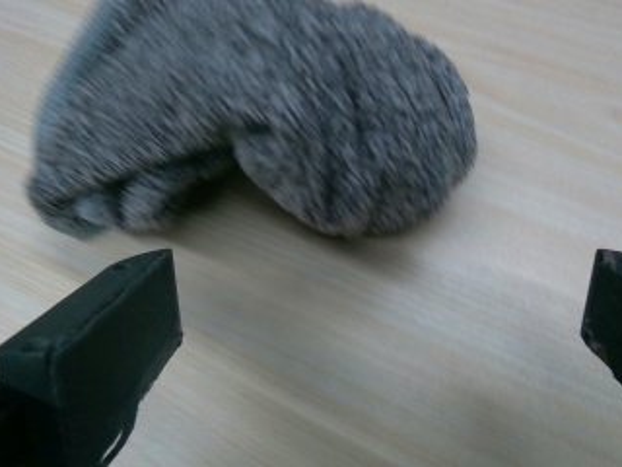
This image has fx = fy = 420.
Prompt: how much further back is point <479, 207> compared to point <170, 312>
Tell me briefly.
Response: It's 0.063 m deeper.

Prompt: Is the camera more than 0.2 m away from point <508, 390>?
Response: No.

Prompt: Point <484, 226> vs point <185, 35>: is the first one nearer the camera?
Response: No.

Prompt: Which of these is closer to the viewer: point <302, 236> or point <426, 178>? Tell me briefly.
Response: point <426, 178>

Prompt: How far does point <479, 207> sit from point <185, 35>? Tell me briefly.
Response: I'd say 0.105 m.

